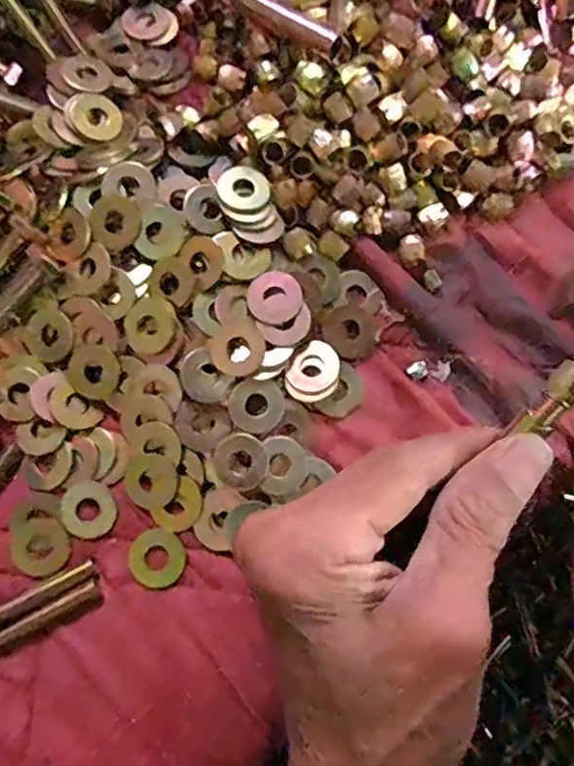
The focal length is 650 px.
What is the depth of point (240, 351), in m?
0.289
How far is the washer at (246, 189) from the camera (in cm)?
30.1
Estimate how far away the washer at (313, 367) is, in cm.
29.5
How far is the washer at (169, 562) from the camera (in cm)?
28.2
